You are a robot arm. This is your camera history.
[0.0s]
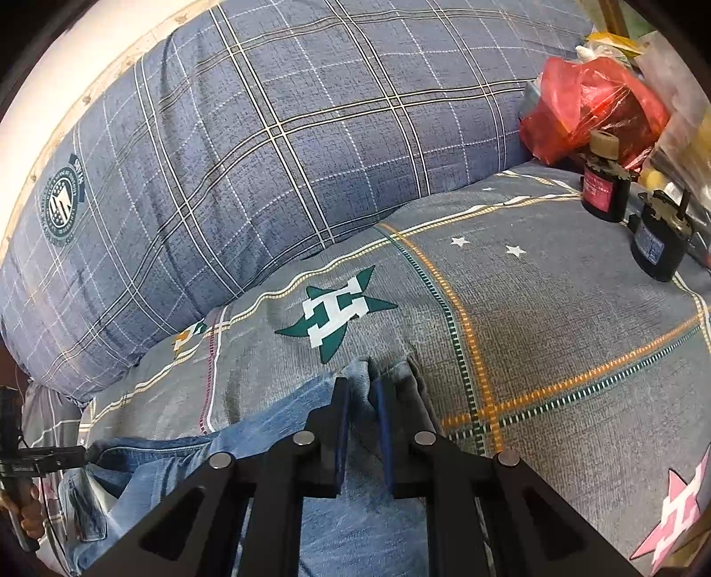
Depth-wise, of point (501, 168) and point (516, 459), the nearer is point (516, 459).
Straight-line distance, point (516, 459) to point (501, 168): 43.0 centimetres.
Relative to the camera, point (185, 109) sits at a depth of 22.6 centimetres.
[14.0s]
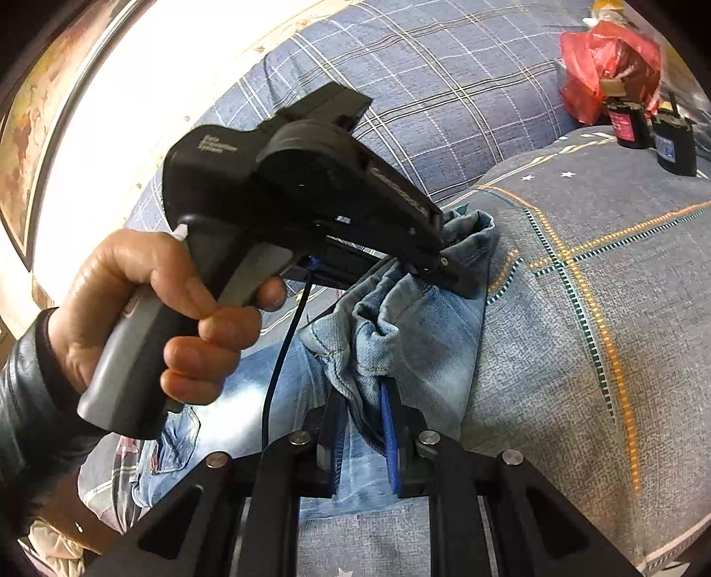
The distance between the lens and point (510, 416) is 11.3 centimetres.
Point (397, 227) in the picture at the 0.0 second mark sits 29.5 centimetres from the camera.
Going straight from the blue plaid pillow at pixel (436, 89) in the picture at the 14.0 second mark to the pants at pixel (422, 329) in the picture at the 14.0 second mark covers 39.1 centimetres.
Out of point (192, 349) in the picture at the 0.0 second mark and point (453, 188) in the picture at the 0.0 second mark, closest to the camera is point (192, 349) in the picture at the 0.0 second mark.
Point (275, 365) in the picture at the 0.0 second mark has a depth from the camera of 21.5 centimetres.
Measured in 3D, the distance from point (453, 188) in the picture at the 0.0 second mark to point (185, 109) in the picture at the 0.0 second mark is 39.0 centimetres.
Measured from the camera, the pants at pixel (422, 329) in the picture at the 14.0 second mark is 14.3 centimetres away.
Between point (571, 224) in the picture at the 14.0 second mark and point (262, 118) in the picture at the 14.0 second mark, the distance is 46.3 centimetres.
